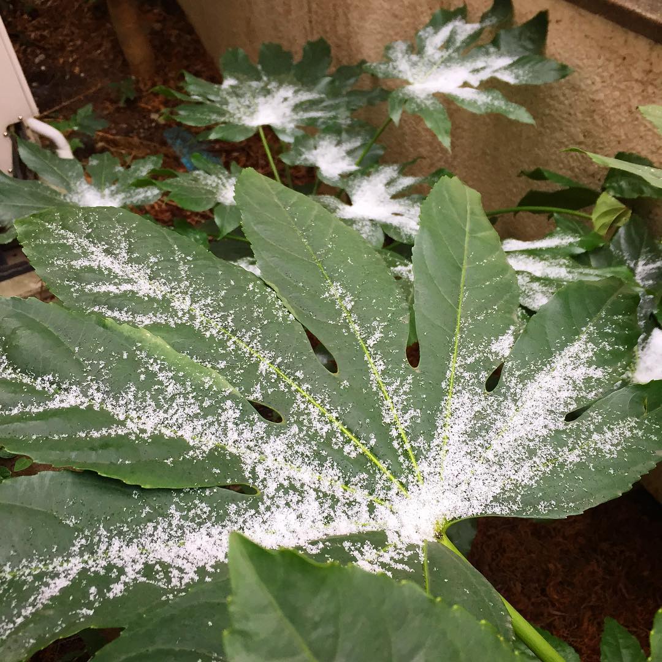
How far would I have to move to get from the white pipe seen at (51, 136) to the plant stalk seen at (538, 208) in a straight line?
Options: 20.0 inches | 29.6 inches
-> 29.6 inches
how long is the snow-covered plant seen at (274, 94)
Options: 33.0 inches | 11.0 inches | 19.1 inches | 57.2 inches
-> 11.0 inches
